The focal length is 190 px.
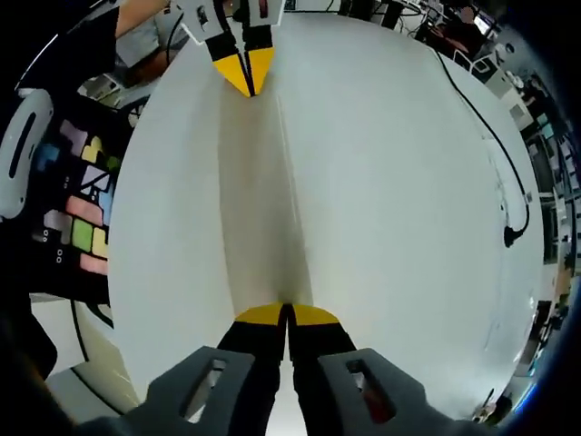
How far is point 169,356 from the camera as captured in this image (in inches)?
5.11

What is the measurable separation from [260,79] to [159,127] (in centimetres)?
13.9

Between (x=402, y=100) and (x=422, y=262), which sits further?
(x=402, y=100)

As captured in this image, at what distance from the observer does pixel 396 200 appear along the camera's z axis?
0.538ft

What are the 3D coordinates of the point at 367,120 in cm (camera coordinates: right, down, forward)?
(8.8, -10.7, 18.0)

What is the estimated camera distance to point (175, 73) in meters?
0.198

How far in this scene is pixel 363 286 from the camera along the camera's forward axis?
14.9 cm

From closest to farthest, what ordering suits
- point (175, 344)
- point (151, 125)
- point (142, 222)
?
1. point (175, 344)
2. point (142, 222)
3. point (151, 125)

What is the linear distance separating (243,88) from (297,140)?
7.1cm

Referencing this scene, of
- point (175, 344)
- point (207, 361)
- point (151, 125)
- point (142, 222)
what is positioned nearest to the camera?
point (207, 361)

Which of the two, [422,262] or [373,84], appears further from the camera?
[373,84]

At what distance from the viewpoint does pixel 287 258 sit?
15.2 cm

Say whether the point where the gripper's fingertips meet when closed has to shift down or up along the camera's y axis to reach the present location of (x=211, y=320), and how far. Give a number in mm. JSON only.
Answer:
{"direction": "down", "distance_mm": 35}

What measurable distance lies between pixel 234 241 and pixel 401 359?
21.2 centimetres

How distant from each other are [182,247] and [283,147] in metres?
0.130

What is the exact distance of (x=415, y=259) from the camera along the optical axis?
0.154 meters

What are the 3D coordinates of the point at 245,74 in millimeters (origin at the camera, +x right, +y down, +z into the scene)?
(-38, -126, 133)

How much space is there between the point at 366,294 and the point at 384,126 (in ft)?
0.584

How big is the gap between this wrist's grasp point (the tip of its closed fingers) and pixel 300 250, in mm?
39

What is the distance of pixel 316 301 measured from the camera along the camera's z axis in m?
0.147

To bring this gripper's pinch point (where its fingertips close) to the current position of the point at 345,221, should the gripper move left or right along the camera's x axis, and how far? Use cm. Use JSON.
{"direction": "right", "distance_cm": 3.8}

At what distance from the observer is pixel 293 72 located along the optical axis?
0.194 m

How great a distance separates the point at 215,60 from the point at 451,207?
281 millimetres

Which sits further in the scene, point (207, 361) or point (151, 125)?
point (151, 125)

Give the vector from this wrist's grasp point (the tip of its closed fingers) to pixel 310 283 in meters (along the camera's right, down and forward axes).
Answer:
(0.007, -0.001, 0.021)

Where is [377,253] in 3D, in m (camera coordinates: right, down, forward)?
(0.079, 0.033, 0.154)

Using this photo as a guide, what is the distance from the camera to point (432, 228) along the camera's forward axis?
0.160 m
